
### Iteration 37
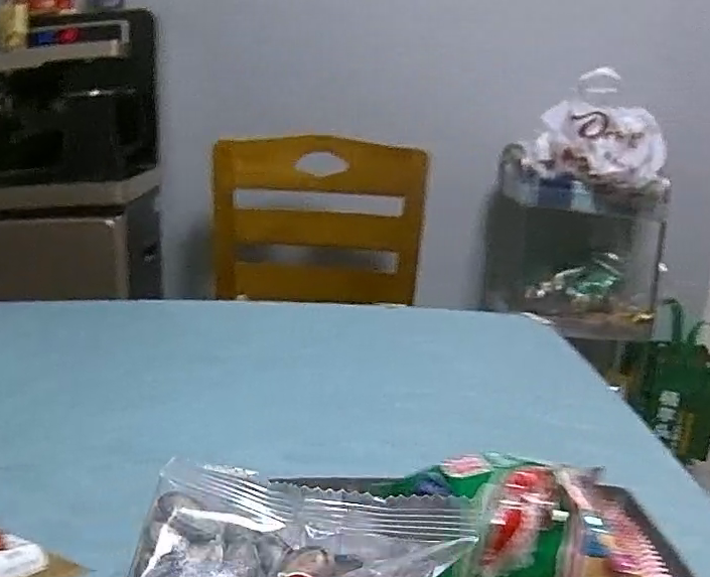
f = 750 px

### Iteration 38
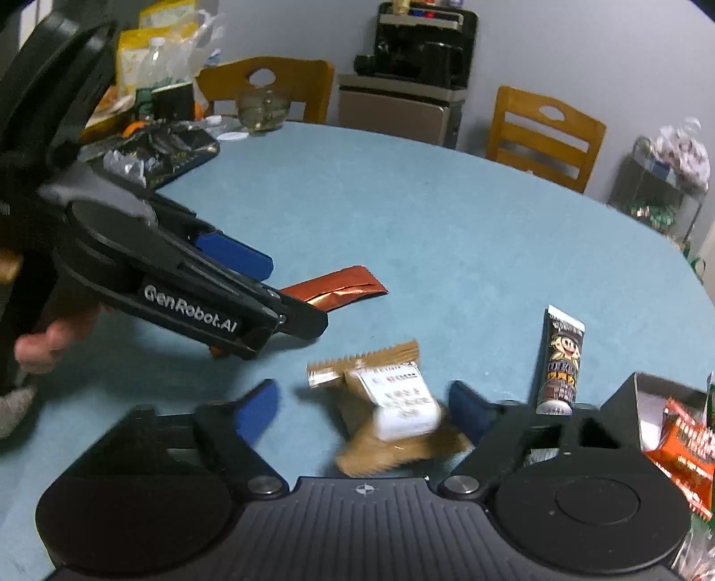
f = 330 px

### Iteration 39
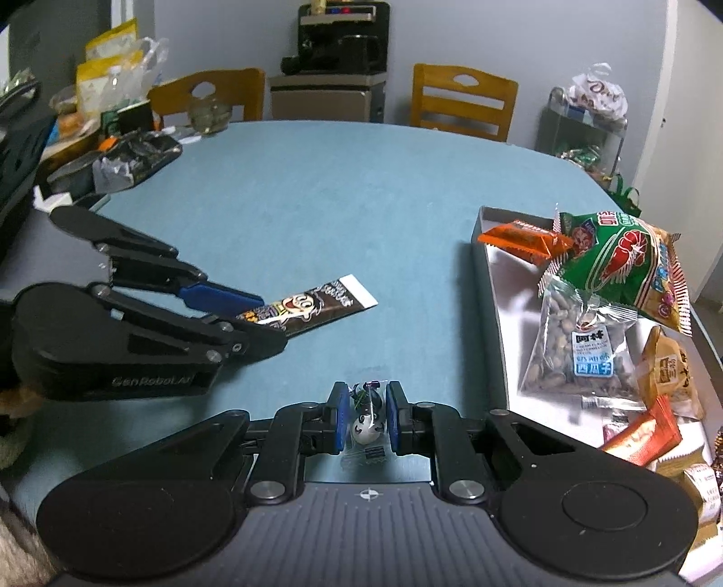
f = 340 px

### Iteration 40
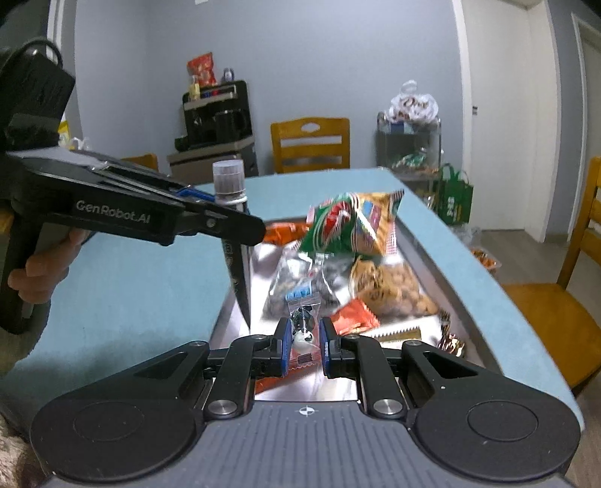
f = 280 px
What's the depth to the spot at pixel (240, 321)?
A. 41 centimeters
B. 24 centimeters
B
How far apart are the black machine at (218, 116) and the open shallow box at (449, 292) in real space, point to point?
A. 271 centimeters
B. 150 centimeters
B
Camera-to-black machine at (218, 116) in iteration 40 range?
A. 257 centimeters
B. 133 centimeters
B
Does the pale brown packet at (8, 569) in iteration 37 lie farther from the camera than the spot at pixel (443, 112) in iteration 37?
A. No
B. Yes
A
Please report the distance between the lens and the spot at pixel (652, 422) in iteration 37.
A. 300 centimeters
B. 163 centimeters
B
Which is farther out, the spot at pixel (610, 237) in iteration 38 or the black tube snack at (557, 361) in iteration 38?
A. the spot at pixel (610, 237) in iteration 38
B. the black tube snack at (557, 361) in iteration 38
A
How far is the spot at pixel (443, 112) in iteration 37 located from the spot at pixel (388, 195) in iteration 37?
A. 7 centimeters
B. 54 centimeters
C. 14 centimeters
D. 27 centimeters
D
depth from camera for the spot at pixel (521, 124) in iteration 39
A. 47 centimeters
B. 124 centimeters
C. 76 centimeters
B
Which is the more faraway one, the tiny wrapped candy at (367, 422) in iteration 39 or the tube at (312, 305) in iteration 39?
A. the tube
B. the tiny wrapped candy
A
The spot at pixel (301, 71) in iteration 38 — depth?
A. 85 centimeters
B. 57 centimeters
B
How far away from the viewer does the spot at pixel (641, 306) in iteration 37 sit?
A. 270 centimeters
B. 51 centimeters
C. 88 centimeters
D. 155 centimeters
D
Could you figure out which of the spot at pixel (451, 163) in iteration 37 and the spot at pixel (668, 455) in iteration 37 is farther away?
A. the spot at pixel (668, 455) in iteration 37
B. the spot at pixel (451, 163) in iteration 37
B
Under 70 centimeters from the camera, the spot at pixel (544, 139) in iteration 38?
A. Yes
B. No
B
